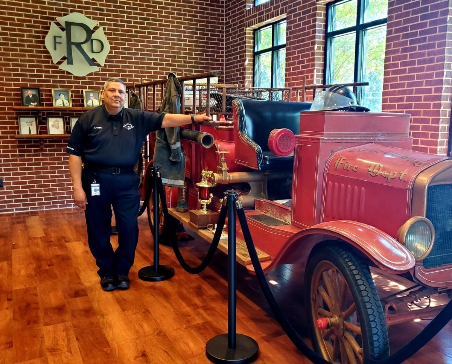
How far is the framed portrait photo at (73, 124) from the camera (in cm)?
632.0
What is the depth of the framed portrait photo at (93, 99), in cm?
638.3
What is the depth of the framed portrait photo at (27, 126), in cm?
609.4
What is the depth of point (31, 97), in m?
6.047
